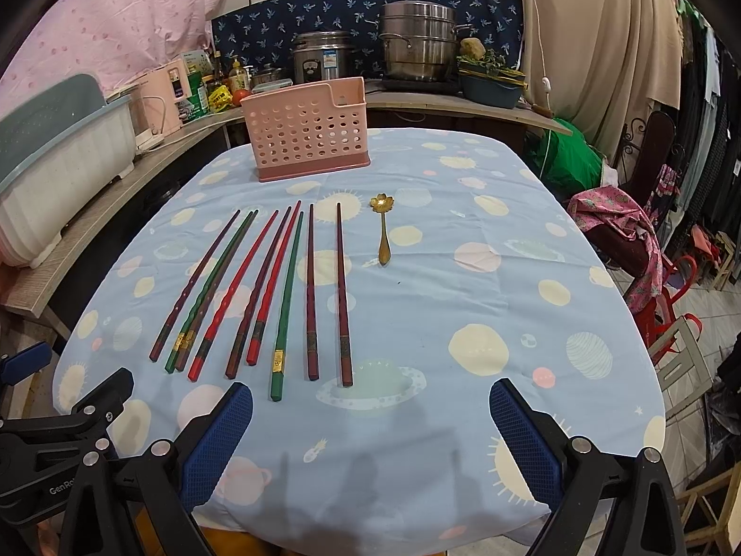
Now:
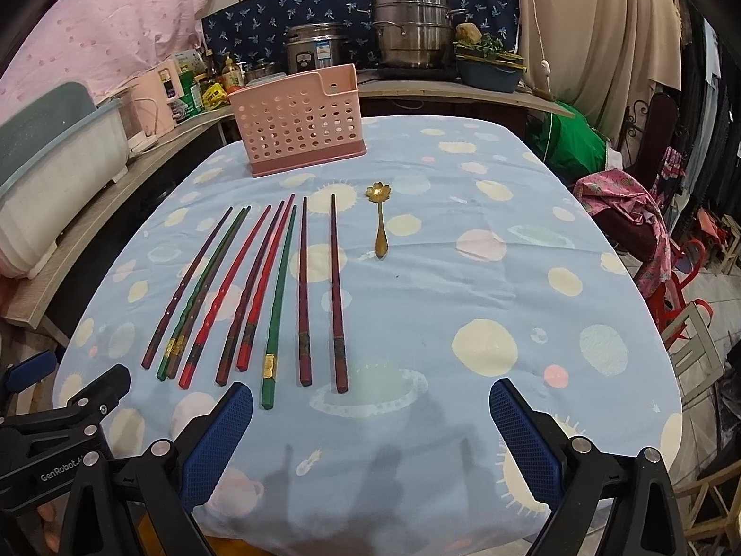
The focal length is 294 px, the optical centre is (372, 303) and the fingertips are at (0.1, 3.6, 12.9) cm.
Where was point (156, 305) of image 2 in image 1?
[163, 301]
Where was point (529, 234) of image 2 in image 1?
[523, 248]
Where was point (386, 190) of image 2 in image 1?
[389, 201]
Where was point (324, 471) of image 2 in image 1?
[326, 461]
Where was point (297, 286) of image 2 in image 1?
[305, 289]
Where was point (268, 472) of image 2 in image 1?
[274, 461]
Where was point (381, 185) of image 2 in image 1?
[385, 196]
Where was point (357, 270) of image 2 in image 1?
[361, 276]
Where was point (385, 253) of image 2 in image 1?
[388, 261]
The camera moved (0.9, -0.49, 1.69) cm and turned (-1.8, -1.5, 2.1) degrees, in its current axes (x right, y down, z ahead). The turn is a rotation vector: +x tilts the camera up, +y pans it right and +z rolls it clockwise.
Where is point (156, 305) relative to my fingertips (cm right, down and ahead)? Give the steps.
Same point in image 1: (163, 301)
Lens distortion: too large to triangulate
Depth by eye: about 25.3 cm
Right of the camera: about -23.2 cm
Down from the camera: about 0.3 cm
From the fingertips = (right, down, depth) - fingertips = (-23.2, 0.3, 25.3) - (0.1, 3.6, 12.9) = (-23.3, -3.3, 12.4) cm
Between the fingers? no
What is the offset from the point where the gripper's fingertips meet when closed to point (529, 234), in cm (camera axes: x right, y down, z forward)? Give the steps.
Same point in image 1: (523, 248)
Lens distortion: too large to triangulate
Depth by eye: about 26.5 cm
Right of the camera: about 16.1 cm
Down from the camera: about -7.1 cm
From the fingertips = (right, down, depth) - fingertips = (16.1, -7.1, 26.5) - (0.1, 3.6, 12.9) = (16.0, -10.7, 13.6) cm
Between the fingers? no
